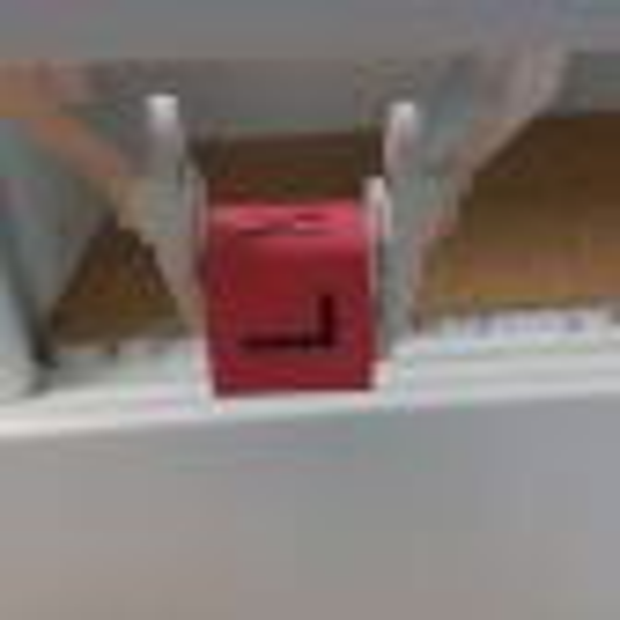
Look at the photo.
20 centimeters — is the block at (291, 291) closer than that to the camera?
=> yes
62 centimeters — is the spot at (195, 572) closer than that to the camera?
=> yes
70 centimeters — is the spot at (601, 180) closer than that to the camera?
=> yes
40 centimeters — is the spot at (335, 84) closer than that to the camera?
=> no
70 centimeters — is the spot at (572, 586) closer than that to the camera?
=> yes
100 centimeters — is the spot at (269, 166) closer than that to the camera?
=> yes
